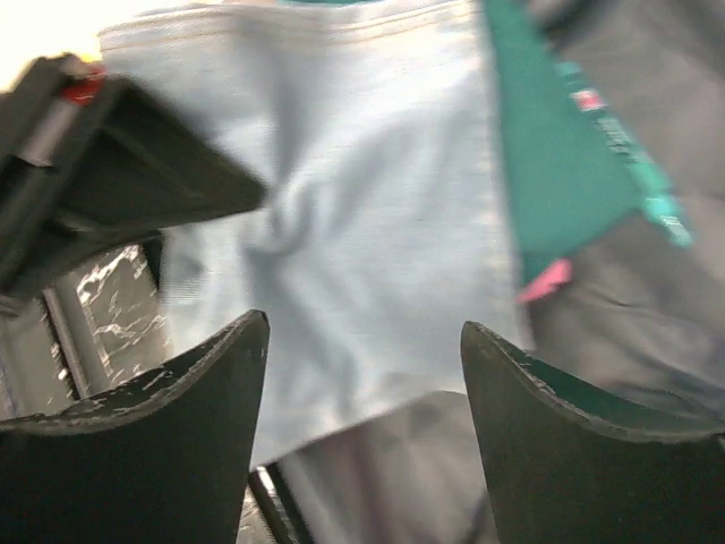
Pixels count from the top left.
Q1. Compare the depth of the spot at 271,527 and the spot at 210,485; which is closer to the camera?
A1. the spot at 210,485

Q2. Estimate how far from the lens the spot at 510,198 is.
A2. around 28.6 centimetres

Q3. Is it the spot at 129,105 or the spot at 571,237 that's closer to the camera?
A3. the spot at 129,105

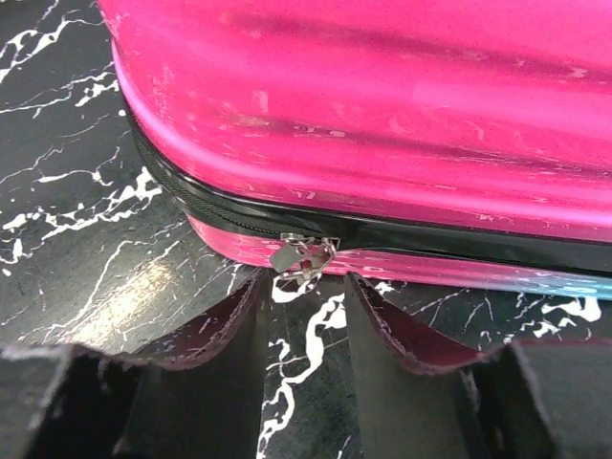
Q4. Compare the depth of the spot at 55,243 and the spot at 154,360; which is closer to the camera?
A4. the spot at 154,360

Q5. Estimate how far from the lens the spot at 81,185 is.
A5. around 27.3 centimetres

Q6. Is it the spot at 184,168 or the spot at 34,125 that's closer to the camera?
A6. the spot at 184,168

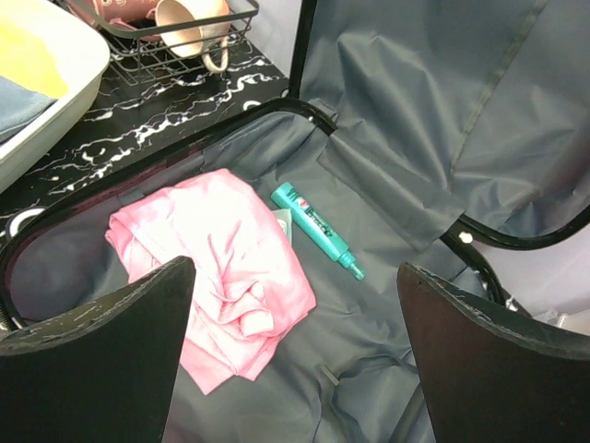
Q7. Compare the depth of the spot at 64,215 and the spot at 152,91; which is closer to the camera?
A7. the spot at 64,215

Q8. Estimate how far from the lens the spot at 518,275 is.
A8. around 60.2 centimetres

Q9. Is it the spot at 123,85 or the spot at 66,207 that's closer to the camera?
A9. the spot at 66,207

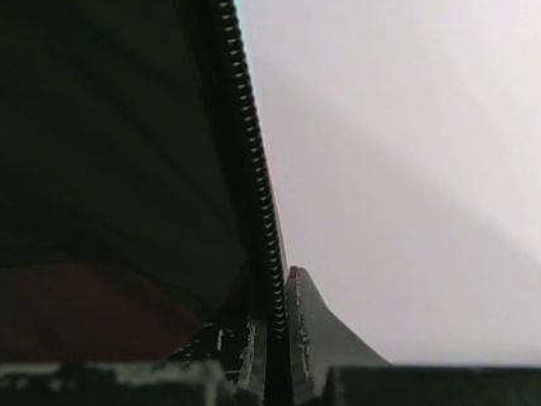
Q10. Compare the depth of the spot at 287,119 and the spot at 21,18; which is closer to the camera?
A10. the spot at 21,18

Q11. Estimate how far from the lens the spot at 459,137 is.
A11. around 48.8 centimetres

